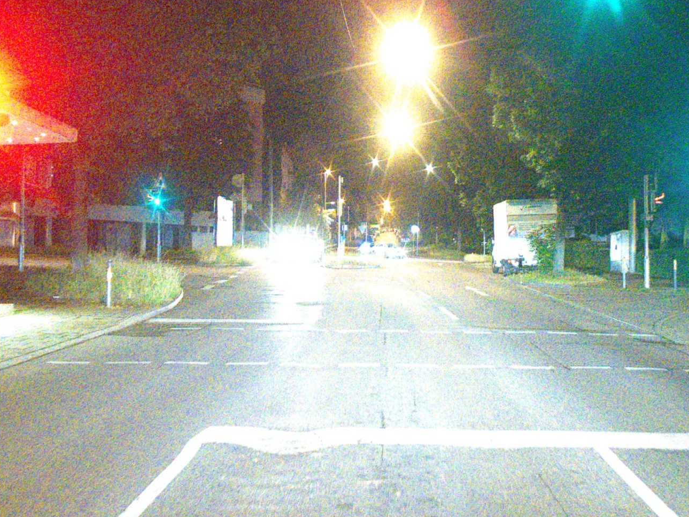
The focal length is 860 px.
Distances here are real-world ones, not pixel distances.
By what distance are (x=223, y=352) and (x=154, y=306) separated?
613cm

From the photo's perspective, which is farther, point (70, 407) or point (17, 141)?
point (17, 141)

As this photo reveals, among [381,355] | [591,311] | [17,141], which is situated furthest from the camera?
[591,311]

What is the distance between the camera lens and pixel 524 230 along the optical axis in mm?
34311

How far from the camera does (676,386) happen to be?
896 cm

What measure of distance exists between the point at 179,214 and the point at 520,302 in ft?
157

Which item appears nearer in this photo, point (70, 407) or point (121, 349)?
point (70, 407)

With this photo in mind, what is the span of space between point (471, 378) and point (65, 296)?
1243 cm

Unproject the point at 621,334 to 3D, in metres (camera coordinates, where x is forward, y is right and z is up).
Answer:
(14.00, 4.58, -1.20)

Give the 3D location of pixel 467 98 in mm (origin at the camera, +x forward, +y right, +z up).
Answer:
(44784, 6438, 8031)

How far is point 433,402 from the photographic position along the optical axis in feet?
26.5

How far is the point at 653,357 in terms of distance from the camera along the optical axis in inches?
449

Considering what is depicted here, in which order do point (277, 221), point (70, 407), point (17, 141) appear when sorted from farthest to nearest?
point (277, 221)
point (17, 141)
point (70, 407)

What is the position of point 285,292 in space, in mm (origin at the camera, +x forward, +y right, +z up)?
(24013, -1604, -878)

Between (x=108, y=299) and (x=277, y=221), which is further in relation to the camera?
(x=277, y=221)

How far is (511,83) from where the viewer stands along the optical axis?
32.5 meters

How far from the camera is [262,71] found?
85.4 feet

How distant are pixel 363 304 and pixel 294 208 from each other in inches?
2389

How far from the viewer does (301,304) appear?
19452mm

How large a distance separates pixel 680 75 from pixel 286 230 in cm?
4757

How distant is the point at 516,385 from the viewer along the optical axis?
29.6ft

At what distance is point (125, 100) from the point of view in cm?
1967

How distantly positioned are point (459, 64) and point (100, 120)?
26190mm
